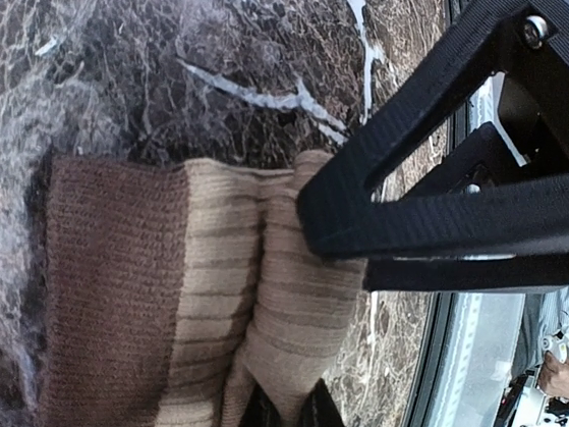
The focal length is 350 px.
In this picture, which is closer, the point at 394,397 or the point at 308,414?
the point at 308,414

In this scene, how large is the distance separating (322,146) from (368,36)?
0.222 feet

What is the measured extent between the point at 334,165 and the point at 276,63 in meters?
0.054

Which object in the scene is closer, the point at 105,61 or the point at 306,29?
the point at 105,61

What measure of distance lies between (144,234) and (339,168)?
0.042 meters

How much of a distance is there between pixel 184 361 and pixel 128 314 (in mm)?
18

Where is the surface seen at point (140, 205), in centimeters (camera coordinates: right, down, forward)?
(-2.9, -0.2, 6.8)

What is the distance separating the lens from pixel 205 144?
0.091 m

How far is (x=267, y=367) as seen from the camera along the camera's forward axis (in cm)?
7.5

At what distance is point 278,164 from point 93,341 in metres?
0.074

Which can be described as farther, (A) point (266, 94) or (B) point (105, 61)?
(A) point (266, 94)

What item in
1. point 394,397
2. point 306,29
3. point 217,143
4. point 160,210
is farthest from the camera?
point 394,397

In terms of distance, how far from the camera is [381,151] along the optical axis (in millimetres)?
66

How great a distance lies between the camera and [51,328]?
0.200 feet

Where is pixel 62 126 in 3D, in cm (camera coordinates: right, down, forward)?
(-4.9, -1.9, 6.5)

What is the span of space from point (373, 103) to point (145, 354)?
13.2 centimetres

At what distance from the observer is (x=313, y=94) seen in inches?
4.71

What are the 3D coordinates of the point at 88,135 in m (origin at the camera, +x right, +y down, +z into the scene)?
(-0.044, -0.018, 0.069)

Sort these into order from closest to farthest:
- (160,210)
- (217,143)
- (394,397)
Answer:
(160,210)
(217,143)
(394,397)

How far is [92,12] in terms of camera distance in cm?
6.6

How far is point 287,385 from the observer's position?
0.243 ft

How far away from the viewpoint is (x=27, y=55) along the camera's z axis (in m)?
0.057

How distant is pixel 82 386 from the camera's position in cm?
6.3
